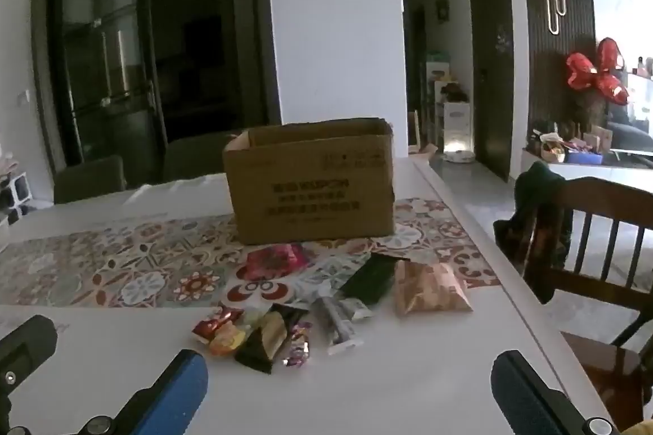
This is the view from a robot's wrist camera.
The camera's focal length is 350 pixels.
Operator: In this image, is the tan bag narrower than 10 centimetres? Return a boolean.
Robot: True
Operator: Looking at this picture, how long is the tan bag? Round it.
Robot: About 7 centimetres
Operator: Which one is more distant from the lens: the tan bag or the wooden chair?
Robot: The wooden chair
